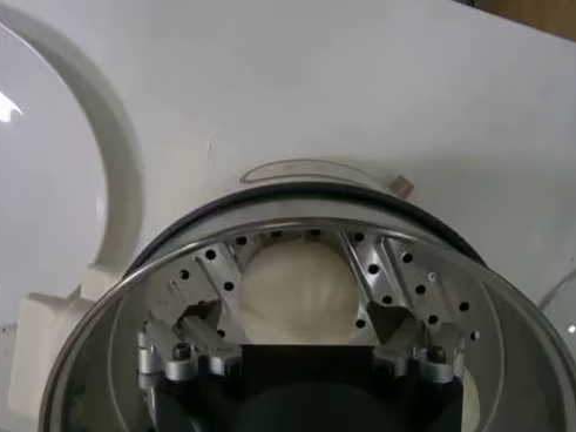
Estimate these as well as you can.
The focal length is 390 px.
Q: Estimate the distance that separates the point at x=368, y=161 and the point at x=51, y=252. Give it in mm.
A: 338 millimeters
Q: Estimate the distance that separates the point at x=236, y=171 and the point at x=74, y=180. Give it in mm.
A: 157 millimeters
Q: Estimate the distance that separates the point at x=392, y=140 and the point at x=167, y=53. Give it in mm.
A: 224 millimeters
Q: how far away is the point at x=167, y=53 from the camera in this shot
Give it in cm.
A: 35.1 centimeters
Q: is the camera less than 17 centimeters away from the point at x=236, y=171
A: nope
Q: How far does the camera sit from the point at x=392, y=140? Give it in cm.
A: 37.7 centimeters
